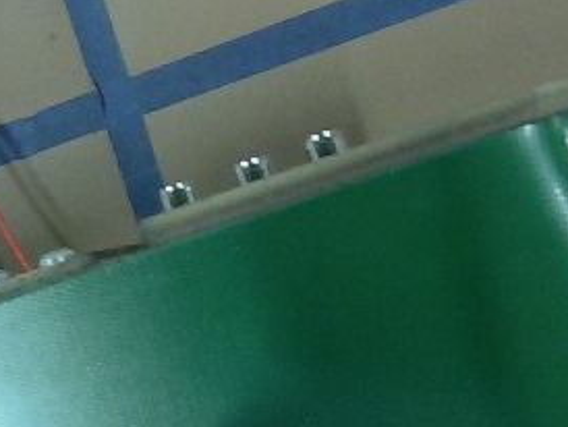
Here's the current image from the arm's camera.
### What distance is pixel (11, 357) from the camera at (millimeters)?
177 mm

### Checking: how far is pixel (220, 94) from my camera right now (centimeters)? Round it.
24 cm

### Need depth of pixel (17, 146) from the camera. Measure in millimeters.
249 mm

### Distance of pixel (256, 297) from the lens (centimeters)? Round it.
17 cm

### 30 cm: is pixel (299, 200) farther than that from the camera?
No

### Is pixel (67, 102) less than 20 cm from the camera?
No

